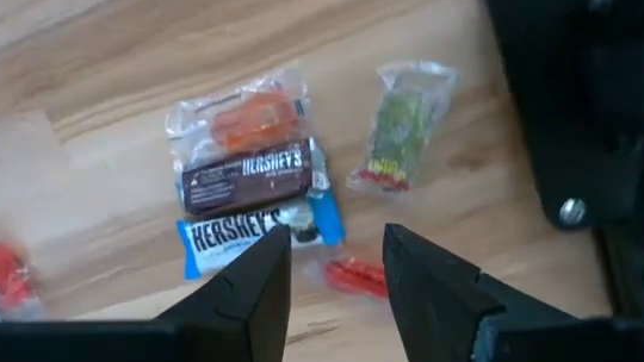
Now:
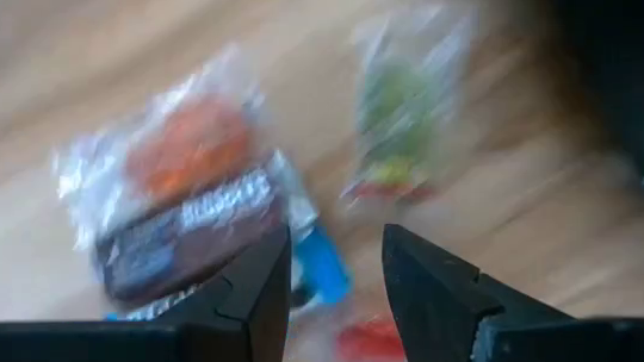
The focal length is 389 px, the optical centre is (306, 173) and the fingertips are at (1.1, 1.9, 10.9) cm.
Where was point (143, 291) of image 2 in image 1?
[208, 211]
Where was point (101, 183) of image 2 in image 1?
[194, 135]
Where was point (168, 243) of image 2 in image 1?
[231, 184]
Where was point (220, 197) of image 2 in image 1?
[268, 161]
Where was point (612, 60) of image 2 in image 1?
[542, 125]
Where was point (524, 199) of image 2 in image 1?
[475, 204]
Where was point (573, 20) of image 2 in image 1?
[520, 95]
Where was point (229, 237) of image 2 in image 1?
[270, 188]
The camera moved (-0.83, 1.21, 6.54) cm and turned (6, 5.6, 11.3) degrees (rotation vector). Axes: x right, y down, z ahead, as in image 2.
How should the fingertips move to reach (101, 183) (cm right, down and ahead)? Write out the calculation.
In image 1: (194, 135)
Lens distortion: small
Without the rotation = (194, 135) rotated by (-6, -5.6, -11.3) degrees = (150, 202)
Shift in x = 150 - 101 = 49 px
Pixels from centre = 150 - 306 = -156 px
Depth = (focal length * move right - pixels from centre * move ahead) / shift = (389 * (-0.83) - (-156) * 6.54) / 49 = (-322.87 - (-1020.24)) / 49 = 697.37 / 49 = 14.2 cm
Right of the camera = (x - centre x) * depth / focal length = (101 - 306) * 14.2 / 389 = -7.5 cm
Down from the camera = (y - centre y) * depth / focal length = (183 - 173) * 14.2 / 389 = 0.4 cm
From the fingertips = (right, down, depth) - fingertips = (-7.5, 0.4, 14.2) - (1.1, 1.9, 10.9) = (-8.6, -1.5, 3.3) cm
Between the fingers? no
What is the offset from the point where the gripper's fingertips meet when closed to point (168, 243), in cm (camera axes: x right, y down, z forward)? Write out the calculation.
In image 1: (231, 184)
Lens distortion: small
Without the rotation = (231, 184) rotated by (-6, -5.6, -11.3) degrees = (198, 244)
Shift in x = 198 - 168 = 30 px
Pixels from centre = 198 - 306 = -108 px
Depth = (focal length * move right - pixels from centre * move ahead) / shift = (389 * (-0.83) - (-108) * 6.54) / 30 = (-322.87 - (-706.32)) / 30 = 383.45 / 30 = 12.8 cm
Right of the camera = (x - centre x) * depth / focal length = (168 - 306) * 12.8 / 389 = -4.5 cm
Down from the camera = (y - centre y) * depth / focal length = (243 - 173) * 12.8 / 389 = 2.3 cm
From the fingertips = (right, down, depth) - fingertips = (-4.5, 2.3, 12.8) - (1.1, 1.9, 10.9) = (-5.6, 0.4, 1.9) cm
Between the fingers? no
